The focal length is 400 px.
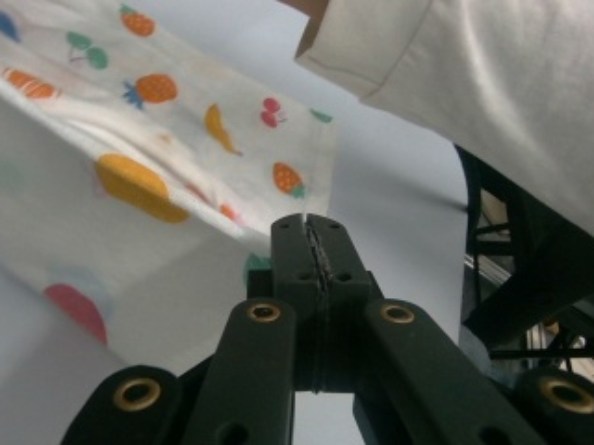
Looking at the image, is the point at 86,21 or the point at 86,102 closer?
the point at 86,102

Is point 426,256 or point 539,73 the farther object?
point 426,256

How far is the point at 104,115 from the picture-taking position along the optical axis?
0.227 meters

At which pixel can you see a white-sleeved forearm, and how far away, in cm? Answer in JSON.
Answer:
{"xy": [524, 102], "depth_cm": 22.0}

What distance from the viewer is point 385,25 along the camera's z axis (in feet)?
0.659

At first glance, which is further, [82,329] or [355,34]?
[355,34]

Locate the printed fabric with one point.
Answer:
(153, 158)

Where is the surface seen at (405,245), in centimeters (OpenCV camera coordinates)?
(7.7, 1.7, 29.6)

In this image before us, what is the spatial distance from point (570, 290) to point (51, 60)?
55.1cm

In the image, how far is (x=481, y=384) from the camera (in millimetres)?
57

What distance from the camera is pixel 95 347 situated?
0.163m

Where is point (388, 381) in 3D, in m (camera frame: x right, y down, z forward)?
(0.014, 0.024, 0.063)

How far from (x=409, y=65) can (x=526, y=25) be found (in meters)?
0.057

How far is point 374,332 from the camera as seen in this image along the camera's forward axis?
0.069 metres

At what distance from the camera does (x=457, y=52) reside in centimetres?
20.4

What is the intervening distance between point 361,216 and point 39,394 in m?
0.215

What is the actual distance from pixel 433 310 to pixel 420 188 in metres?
0.114

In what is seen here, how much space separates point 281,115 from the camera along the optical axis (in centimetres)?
31.1

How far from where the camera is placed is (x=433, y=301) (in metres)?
0.278
